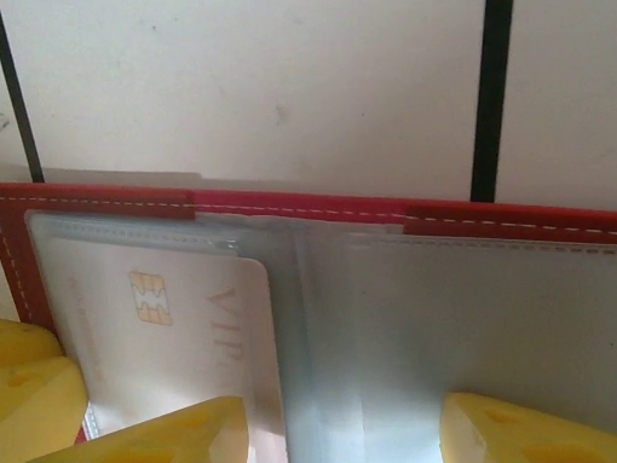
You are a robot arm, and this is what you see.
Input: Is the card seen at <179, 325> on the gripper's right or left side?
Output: Left.
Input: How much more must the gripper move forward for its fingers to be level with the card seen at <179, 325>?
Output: 1.6 cm.
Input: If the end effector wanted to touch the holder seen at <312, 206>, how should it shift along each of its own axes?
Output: Left: 0.6 cm / up: 4.0 cm / forward: 1.2 cm.
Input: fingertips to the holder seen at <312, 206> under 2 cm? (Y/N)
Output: N.
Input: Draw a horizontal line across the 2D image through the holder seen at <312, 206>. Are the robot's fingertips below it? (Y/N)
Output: Y.
